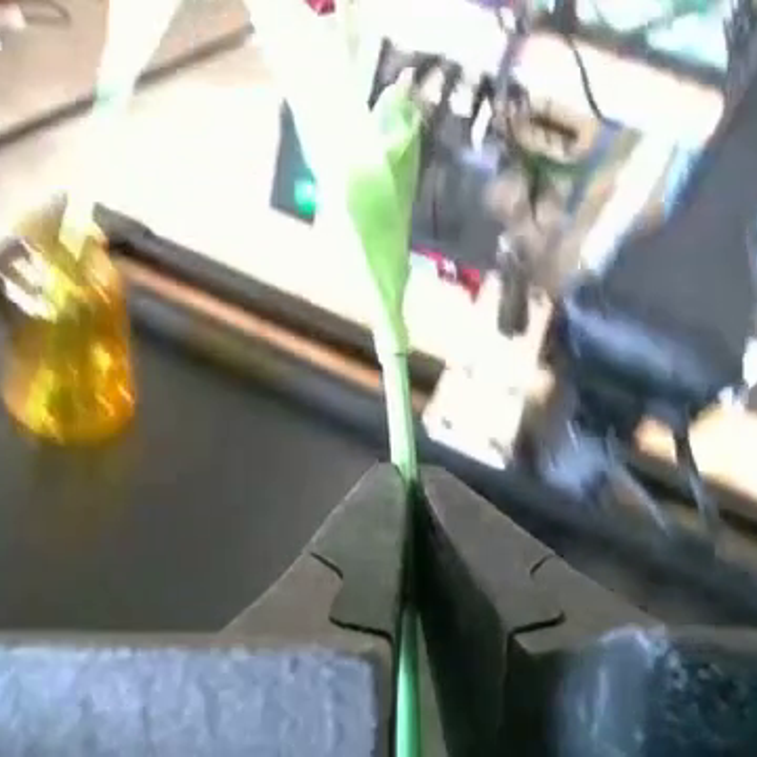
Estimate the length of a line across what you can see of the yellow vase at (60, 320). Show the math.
True size ≈ 5.4 cm
Endpoints: (12, 321), (130, 319)
Apparent size = √((130 − 12)² + (321 − 319)²) = 118 px
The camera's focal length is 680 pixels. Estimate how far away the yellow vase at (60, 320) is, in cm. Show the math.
Depth = focal length × true size / apparent size = 680 × 5.4 / 118 = 31.1 cm
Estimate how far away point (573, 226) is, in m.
2.394
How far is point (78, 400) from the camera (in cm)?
34.9
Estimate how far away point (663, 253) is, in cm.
31.3
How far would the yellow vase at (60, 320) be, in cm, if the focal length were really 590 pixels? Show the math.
Depth = focal length × true size / apparent size = 590 × 5.4 / 118 = 27.0 cm
